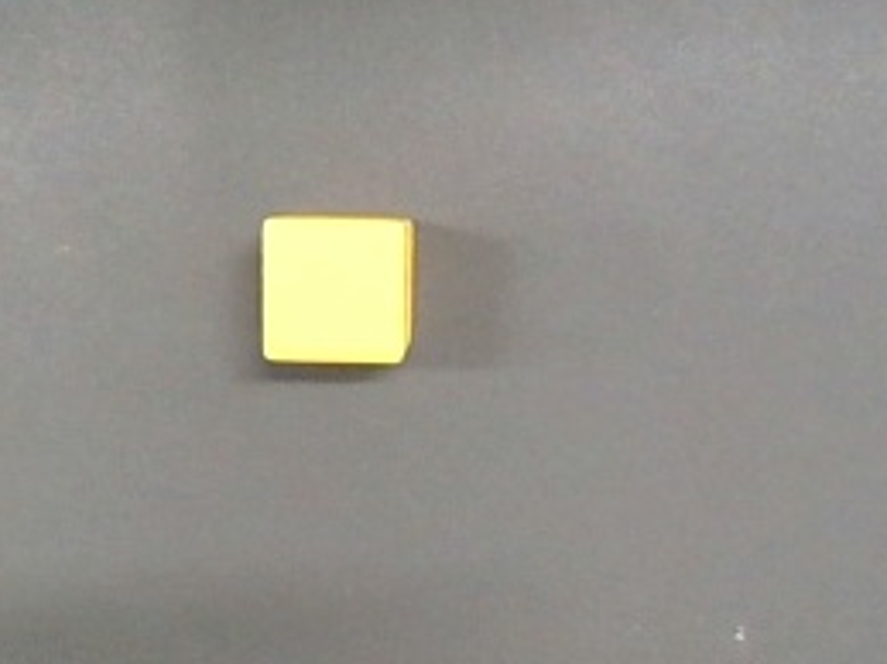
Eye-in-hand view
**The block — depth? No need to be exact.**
0.47 m.

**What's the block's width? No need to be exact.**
0.05 m.

